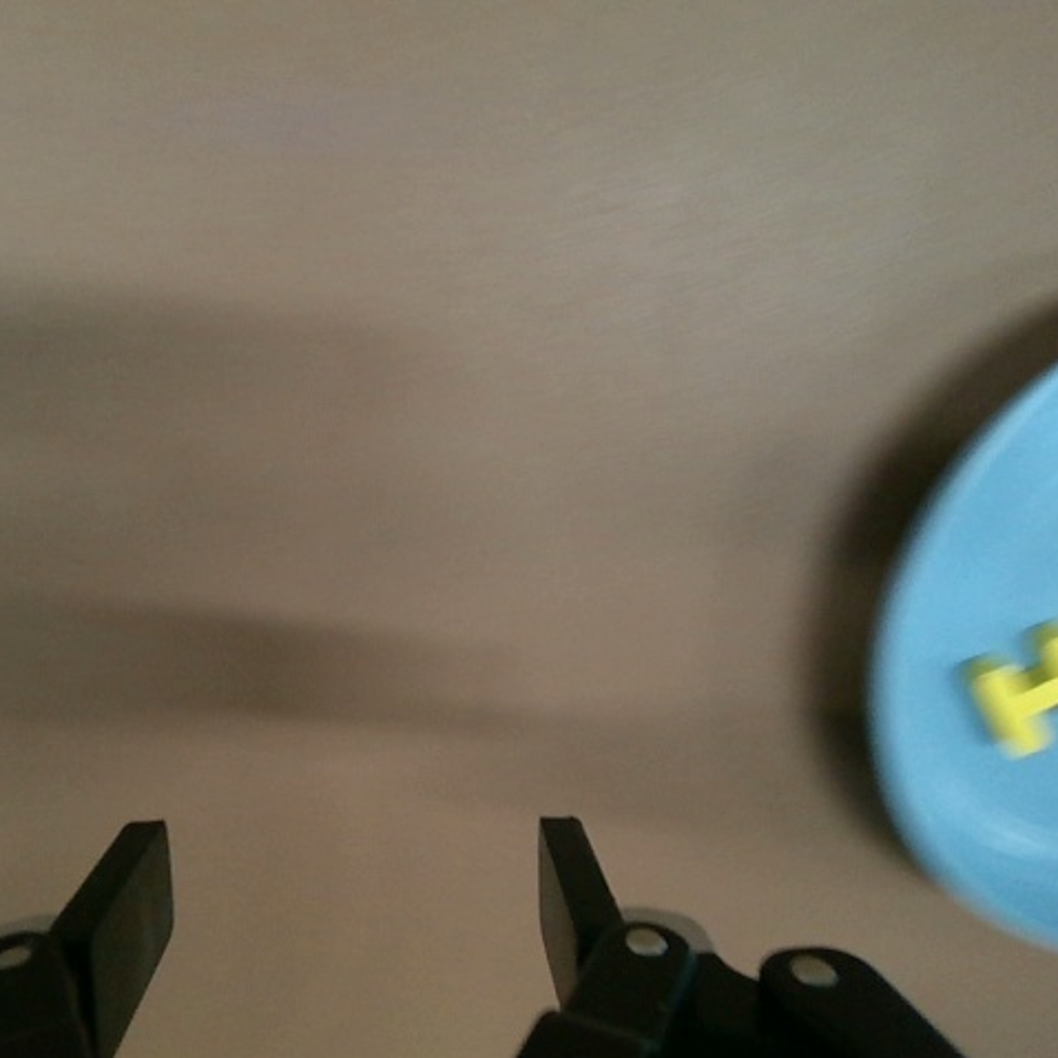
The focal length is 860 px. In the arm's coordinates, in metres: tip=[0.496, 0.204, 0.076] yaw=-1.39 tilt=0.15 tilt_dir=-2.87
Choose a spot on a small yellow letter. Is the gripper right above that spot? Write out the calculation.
Small yellow letter: at (1012, 696)
Where the gripper would land: (364, 672)
Error right in the image ~ 0.182 m
Error up in the image ~ -0.008 m
Image right, in the arm's axes = (cos(yaw), sin(yaw)) = (cos(-1.39), sin(-1.39)) = (0.180, -0.984)
Image up, in the arm's axes = (-sin(yaw), cos(yaw)) = (0.984, 0.180)
Move = error right * image right + error up * image up = 0.182 * (0.180, -0.984) + (-0.008) * (0.984, 0.180) = (0.025, -0.181) m
Goal = tip + move = (0.496, 0.204) + (0.025, -0.181) = (0.521, 0.023) m
Distance to move = sqrt(0.025**2 + (-0.181)**2) = 0.183 m
Lined up (within 0.02 m)? 0.183 >= 0.02, so no
